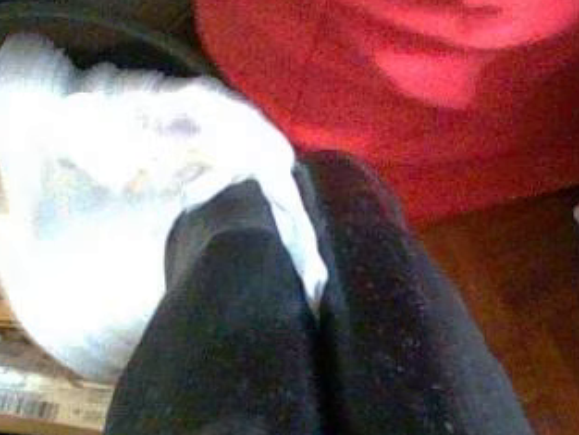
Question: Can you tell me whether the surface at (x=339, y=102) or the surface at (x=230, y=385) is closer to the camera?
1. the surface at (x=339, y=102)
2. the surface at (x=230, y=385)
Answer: 2. the surface at (x=230, y=385)

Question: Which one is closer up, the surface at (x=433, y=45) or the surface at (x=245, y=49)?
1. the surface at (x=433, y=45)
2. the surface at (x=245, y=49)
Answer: 1. the surface at (x=433, y=45)

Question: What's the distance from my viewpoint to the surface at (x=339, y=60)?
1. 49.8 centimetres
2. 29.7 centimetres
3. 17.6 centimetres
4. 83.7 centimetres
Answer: 2. 29.7 centimetres

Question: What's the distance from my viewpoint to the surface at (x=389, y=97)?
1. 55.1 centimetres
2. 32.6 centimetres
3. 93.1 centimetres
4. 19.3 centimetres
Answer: 2. 32.6 centimetres

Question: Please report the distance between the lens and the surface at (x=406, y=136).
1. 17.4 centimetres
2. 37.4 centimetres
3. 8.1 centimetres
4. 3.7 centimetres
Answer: 2. 37.4 centimetres

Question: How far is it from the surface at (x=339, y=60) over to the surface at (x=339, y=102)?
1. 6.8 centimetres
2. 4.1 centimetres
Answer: 2. 4.1 centimetres

